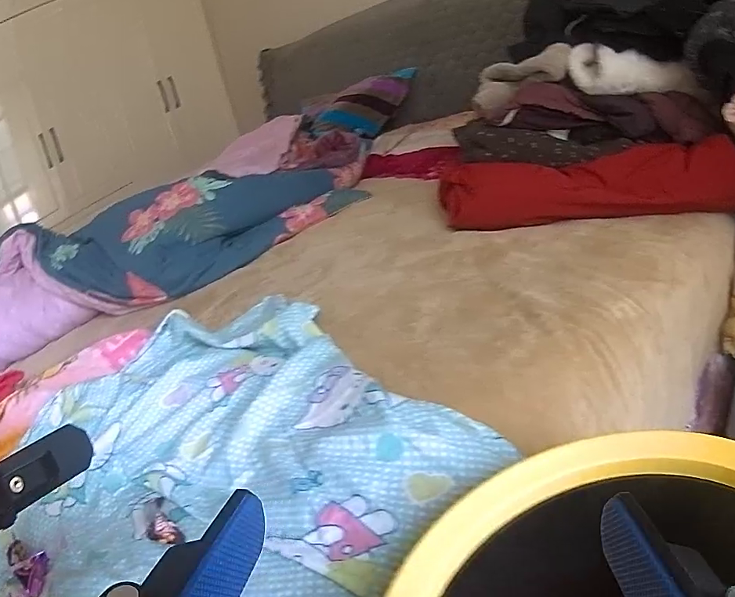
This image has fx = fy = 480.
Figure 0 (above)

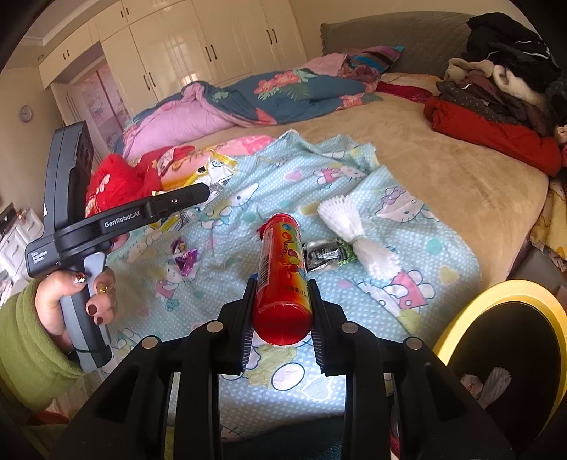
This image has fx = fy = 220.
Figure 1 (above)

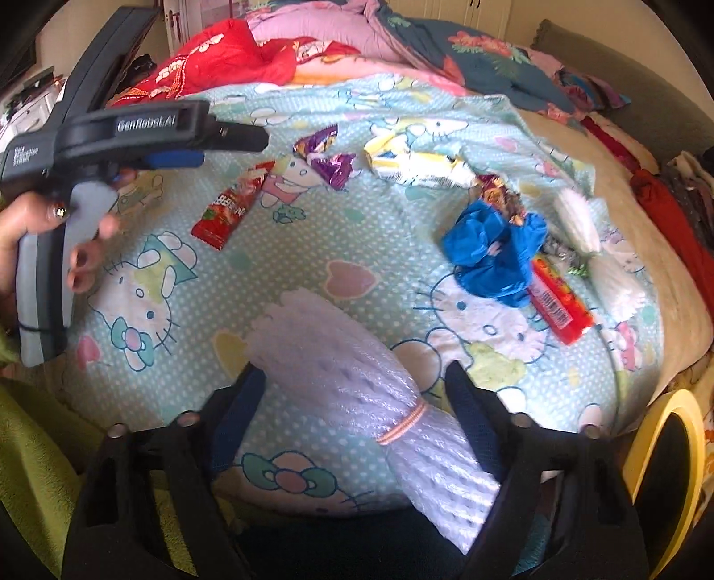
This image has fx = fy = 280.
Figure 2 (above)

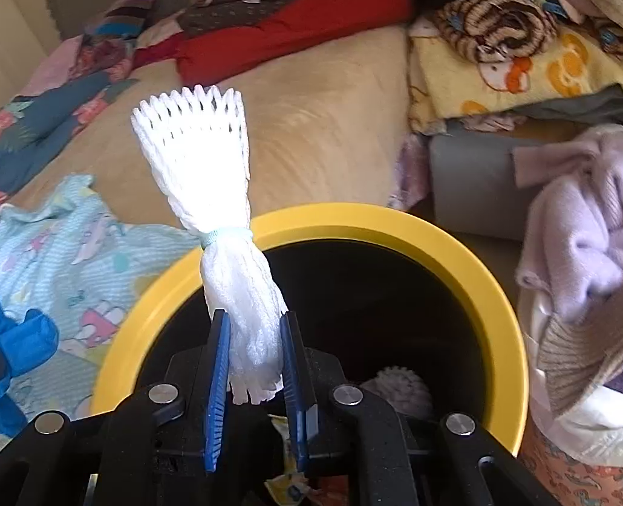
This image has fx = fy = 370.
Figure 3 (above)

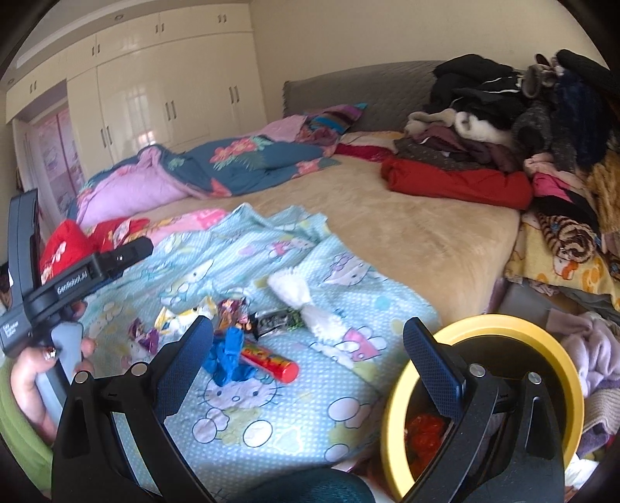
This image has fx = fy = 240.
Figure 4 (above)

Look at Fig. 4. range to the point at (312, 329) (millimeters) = 263
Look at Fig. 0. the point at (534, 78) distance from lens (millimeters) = 785
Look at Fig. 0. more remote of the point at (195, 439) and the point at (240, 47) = point at (240, 47)
